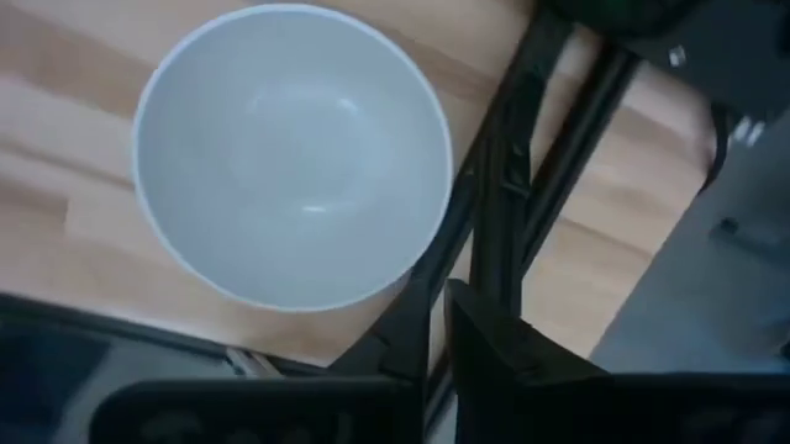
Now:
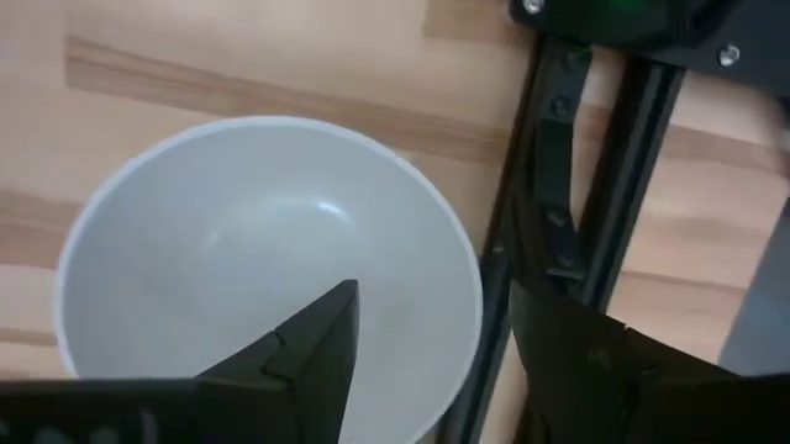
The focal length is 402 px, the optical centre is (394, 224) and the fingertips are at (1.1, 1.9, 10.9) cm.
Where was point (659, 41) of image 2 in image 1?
[628, 31]
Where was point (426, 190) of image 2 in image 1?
[429, 99]
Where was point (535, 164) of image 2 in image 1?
[511, 108]
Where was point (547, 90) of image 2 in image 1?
[530, 49]
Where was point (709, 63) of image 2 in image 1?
[660, 55]
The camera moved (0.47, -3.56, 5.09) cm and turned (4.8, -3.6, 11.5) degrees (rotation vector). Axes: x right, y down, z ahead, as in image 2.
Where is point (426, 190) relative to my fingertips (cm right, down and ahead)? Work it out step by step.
Match in image 1: (429, 99)
Lens distortion: small
Corrected for the turn = (429, 99) rotated by (-4.8, 3.6, -11.5) degrees = (431, 127)
Shift in y = 127 - 190 = -63 px
Pixels from centre = 127 - 224 = -97 px
Depth = (focal length * move down - pixels from centre * move ahead) / shift = (402 * (-3.56) - (-97) * 5.09) / (-63) = (-1431.12 - (-493.73)) / (-63) = -937.39 / (-63) = 14.9 cm
Right of the camera = (x - centre x) * depth / focal length = (426 - 394) * 14.9 / 402 = 1.2 cm
Down from the camera = (y - centre y) * depth / focal length = (190 - 224) * 14.9 / 402 = -1.3 cm
From the fingertips = (right, down, depth) - fingertips = (1.2, -1.3, 14.9) - (1.1, 1.9, 10.9) = (0.1, -3.2, 4.0) cm
Between the fingers? no
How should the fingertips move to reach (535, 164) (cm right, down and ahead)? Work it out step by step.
Match in image 1: (511, 108)
Lens distortion: small
Corrected for the turn = (511, 108) rotated by (-4.8, 3.6, -11.5) degrees = (513, 118)
Shift in y = 118 - 164 = -46 px
Pixels from centre = 118 - 224 = -106 px
Depth = (focal length * move down - pixels from centre * move ahead) / shift = (402 * (-3.56) - (-106) * 5.09) / (-46) = (-1431.12 - (-539.54)) / (-46) = -891.58 / (-46) = 19.4 cm
Right of the camera = (x - centre x) * depth / focal length = (535 - 394) * 19.4 / 402 = 6.8 cm
Down from the camera = (y - centre y) * depth / focal length = (164 - 224) * 19.4 / 402 = -2.9 cm
From the fingertips = (right, down, depth) - fingertips = (6.8, -2.9, 19.4) - (1.1, 1.9, 10.9) = (5.7, -4.8, 8.5) cm
Between the fingers? no
